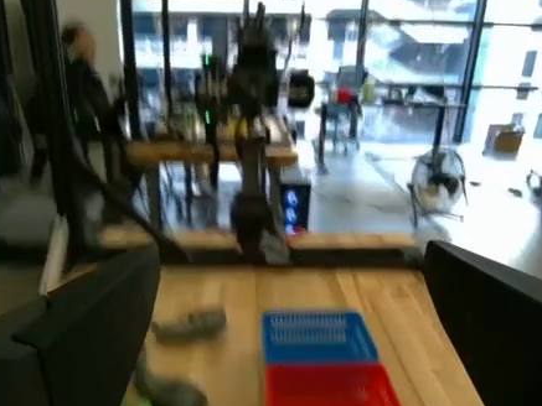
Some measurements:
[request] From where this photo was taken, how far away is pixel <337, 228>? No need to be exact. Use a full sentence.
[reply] Relative to the camera, pixel <337, 228> sits at a depth of 3.0 metres.
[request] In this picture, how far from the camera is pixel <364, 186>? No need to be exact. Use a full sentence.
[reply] In camera coordinates, pixel <364, 186> has a depth of 3.8 metres.
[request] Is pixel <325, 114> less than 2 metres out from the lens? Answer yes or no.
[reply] No
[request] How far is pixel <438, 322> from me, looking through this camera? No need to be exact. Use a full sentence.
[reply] From the viewpoint of this photo, pixel <438, 322> is 0.7 metres away.
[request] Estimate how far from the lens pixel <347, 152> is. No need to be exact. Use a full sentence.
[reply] The depth of pixel <347, 152> is 4.7 metres.
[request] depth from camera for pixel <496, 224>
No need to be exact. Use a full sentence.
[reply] The depth of pixel <496, 224> is 3.2 metres.
